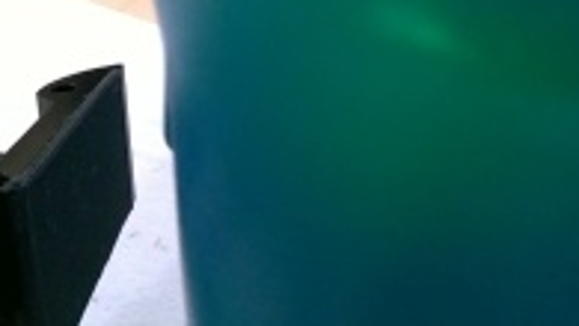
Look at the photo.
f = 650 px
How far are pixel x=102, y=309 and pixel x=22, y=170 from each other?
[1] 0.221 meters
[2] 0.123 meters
[2] 0.123 meters
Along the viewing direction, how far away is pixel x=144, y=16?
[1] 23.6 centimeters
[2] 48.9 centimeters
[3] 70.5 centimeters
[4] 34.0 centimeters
[4] 34.0 centimeters
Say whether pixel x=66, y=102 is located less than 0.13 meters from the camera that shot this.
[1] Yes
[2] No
[1] Yes
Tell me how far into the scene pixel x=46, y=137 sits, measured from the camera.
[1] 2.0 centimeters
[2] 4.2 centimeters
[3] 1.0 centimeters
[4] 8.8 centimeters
[4] 8.8 centimeters
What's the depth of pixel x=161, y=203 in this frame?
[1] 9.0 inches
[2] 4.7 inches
[1] 9.0 inches
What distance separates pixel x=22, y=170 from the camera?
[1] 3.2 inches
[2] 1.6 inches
[1] 3.2 inches
